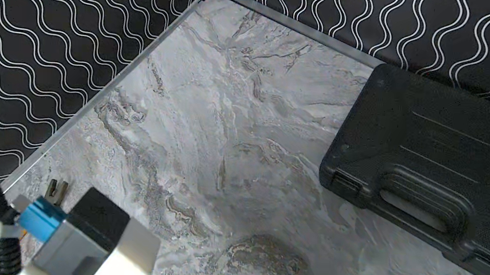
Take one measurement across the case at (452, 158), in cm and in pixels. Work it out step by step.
True size ≈ 18.9 cm
Edge pixels: (423, 240), (475, 96)
Apparent size = √((475 − 423)² + (240 − 96)²) = 153 px
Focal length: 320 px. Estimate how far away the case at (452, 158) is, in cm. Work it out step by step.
Distance from the camera = focal length × true size / apparent size = 320 × 18.9 / 153 = 39.5 cm
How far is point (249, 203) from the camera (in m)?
0.477
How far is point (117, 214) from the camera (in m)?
0.158
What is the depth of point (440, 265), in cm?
39.4
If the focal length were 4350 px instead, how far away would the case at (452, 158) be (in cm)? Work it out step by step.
Distance from the camera = focal length × true size / apparent size = 4350 × 18.9 / 153 = 537.4 cm
